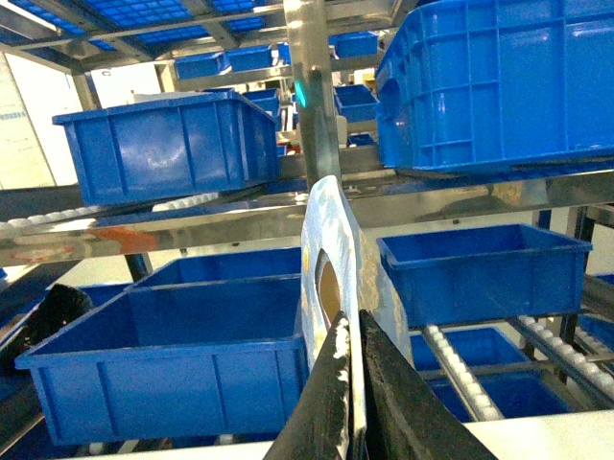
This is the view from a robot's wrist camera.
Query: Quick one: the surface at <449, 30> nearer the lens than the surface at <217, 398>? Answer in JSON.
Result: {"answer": true}
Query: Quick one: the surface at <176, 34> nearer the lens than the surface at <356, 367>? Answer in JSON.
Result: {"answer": false}
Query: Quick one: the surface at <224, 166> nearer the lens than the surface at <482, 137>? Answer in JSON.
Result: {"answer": false}
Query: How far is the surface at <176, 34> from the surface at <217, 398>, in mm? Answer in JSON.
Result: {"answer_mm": 830}
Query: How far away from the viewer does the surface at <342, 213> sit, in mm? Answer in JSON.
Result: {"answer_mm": 120}
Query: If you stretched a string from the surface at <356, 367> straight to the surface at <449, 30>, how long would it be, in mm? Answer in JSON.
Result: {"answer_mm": 404}
